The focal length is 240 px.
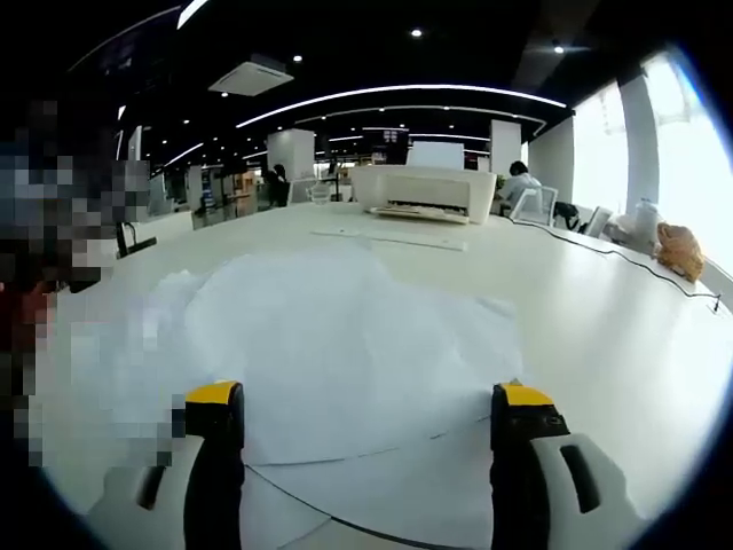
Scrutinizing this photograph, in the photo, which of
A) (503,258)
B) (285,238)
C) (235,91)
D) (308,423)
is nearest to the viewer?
(308,423)

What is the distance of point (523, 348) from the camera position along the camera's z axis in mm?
139

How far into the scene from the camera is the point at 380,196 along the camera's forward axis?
2.292 ft

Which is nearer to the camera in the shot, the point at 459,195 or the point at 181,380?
the point at 181,380

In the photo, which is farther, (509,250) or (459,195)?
(459,195)

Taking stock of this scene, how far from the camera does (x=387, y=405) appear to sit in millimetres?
105

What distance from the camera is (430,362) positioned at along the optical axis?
0.134 metres

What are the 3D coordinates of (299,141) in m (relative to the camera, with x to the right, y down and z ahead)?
(-1.749, -3.572, 5.367)

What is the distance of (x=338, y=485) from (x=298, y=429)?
32 millimetres

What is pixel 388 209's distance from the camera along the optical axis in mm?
638

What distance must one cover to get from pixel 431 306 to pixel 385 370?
0.086 meters

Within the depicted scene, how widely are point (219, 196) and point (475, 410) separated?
20.419 feet

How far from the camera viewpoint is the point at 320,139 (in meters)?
5.515

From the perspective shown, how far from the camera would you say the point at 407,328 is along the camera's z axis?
167mm

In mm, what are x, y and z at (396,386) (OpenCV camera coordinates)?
(16, 56, 117)

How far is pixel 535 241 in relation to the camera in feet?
1.495

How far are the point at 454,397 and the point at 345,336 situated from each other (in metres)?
0.080

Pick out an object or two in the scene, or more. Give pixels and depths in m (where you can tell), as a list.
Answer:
- dark cable (645, 267)
- counter (619, 344)
- white printer (418, 191): 0.662 m
- white papers (344, 344): 0.150 m
